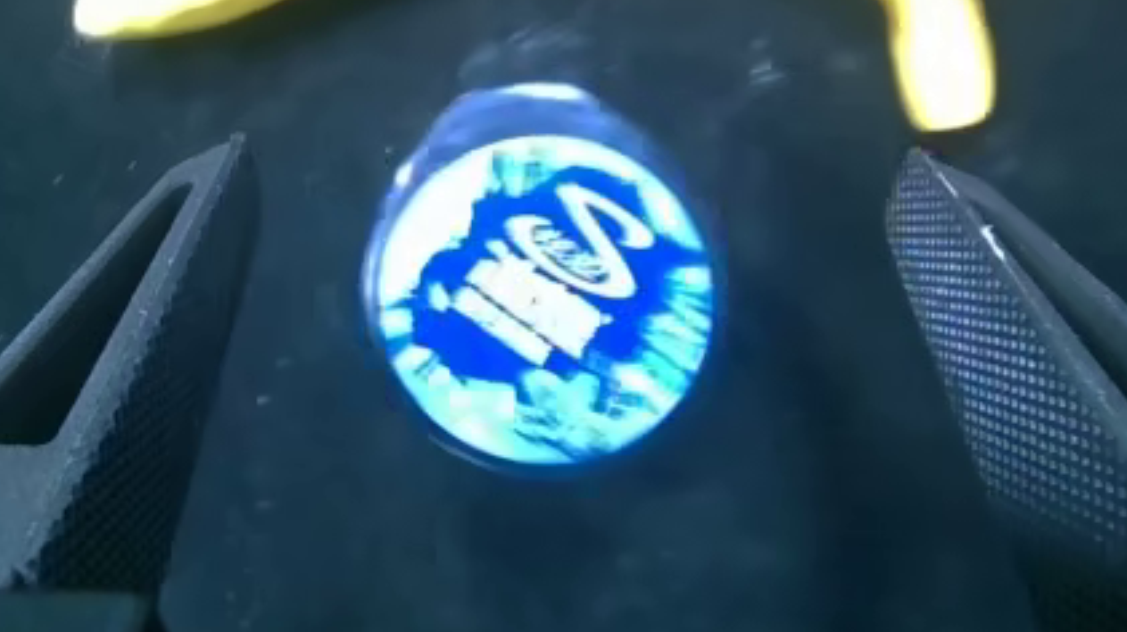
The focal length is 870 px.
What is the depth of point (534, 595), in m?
0.184
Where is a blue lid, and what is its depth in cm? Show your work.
Pixel: (534, 266)
Opposite edges: (453, 160), (637, 437)
Span in the image = sqrt((637 - 453)^2 + (437 - 160)^2) = 333 px
True span ≈ 4.0 cm
Distance = focal length * true span / span in the image = 870 * 4.0 / 333 = 10.5 cm
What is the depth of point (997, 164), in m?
0.172
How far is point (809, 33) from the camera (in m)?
0.178
